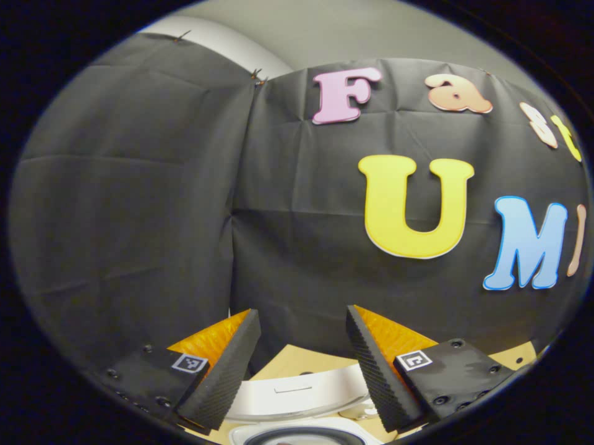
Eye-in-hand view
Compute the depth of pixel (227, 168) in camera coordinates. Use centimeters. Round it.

76

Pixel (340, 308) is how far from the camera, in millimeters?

563

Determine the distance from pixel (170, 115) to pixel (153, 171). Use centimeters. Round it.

25

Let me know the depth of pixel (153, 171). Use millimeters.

504

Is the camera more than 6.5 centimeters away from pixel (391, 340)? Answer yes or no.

Yes

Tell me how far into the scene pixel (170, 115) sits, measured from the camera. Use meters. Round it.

0.51

